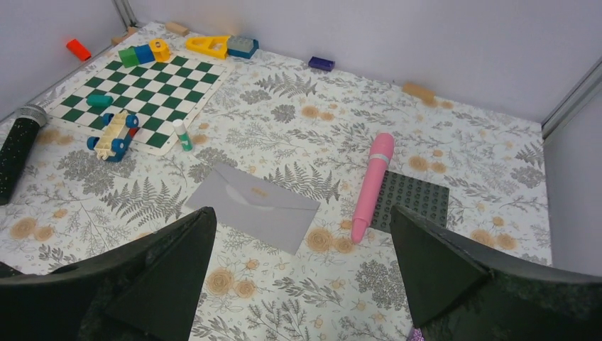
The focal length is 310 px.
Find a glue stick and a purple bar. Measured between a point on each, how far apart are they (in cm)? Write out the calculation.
Glue stick: pixel (178, 123), depth ≈ 59.0 cm
Purple bar: pixel (319, 63), depth ≈ 79.3 cm
Gap across the image ≈ 33.8 cm
Depth gap = 79.3 - 59.0 = 20.3 cm
Straight-line distance = √(gap across the image² + depth gap²) = √(33.8² + 20.3²) = 39.4 cm
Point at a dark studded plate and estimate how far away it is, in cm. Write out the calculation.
Location: (408, 192)
Edges: (377, 198), (446, 218)
Size in pixels = √((446 - 377)² + (218 - 198)²) = 72 px
Physical size ≈ 12.2 cm
Depth = focal length · physical size / size in pixels = 310 · 12.2 / 72 = 52.5 cm
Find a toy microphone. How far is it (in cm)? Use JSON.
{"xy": [30, 121], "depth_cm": 62.0}
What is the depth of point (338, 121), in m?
0.690
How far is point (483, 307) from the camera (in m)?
0.072
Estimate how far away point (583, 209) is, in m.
0.516
